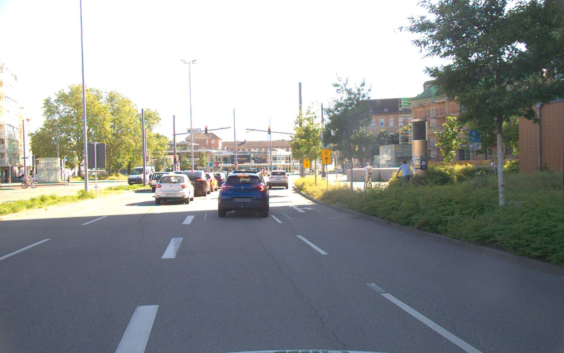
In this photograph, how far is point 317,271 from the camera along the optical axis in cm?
746

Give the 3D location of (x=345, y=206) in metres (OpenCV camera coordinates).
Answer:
(2.53, 1.33, 20.31)

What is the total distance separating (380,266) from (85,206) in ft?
58.2

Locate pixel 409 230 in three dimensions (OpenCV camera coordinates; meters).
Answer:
(3.26, 1.44, 12.63)

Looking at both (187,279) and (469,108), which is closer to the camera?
(187,279)

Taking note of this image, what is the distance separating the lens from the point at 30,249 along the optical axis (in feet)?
32.0

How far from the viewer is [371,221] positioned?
14.9m

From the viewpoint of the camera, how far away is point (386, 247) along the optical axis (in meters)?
9.95

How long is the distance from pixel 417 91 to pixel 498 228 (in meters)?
63.2

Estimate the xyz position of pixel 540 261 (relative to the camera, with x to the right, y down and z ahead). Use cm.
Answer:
(414, 136, 772)

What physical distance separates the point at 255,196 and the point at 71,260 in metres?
8.31

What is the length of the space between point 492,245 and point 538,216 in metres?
1.05

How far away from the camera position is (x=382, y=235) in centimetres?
1178

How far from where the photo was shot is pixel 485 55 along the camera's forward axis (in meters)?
9.16

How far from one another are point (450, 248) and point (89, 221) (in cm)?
1087

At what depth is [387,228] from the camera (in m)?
13.1

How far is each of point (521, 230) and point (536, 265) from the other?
0.64 m

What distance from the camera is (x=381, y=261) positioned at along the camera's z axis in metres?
8.29

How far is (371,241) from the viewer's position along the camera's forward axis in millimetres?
10750

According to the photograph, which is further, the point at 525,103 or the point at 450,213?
the point at 450,213

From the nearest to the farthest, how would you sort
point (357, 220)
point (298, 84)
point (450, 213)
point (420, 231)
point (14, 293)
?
1. point (14, 293)
2. point (450, 213)
3. point (420, 231)
4. point (357, 220)
5. point (298, 84)

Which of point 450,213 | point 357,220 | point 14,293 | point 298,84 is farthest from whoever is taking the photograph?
point 298,84

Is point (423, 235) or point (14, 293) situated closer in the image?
point (14, 293)
